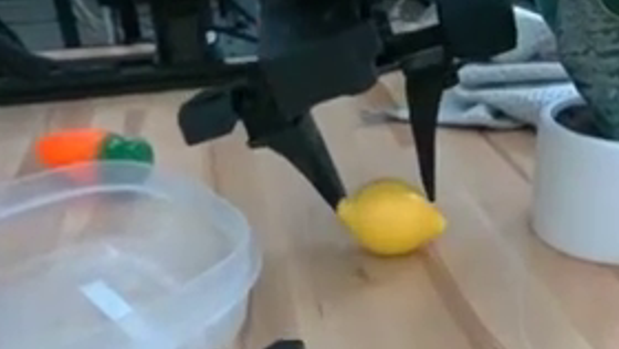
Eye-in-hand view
What is the direct line distance between point <343, 297> and the white pot located at <613, 175>?
A: 0.16m
B: 0.25m
A
Guess how far point <206, 275> is from the lens.
A: 0.14m
B: 1.49m
C: 0.69m
D: 0.31m
D
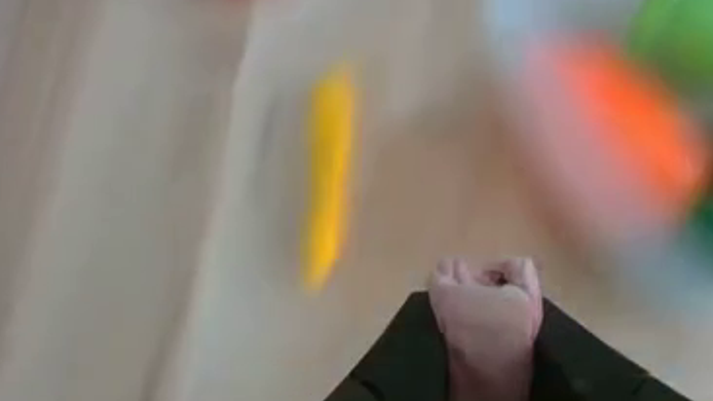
What is the direct line distance between point <675, 67> and point <600, 316>?
A: 0.04m
B: 0.02m
C: 0.08m
C
Guess how far point <314, 378> is from the lens.
A: 0.18m
B: 0.08m
A
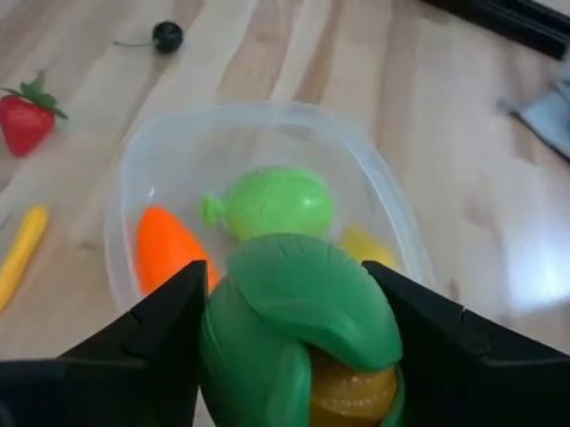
What is the direct line distance between the orange carrot located at <170, 248> and the yellow lemon located at <366, 248>?
A: 0.11m
B: 0.03m
C: 0.05m
A
Guess how far point <162, 247> is from the lens.
A: 0.36m
B: 0.19m
B
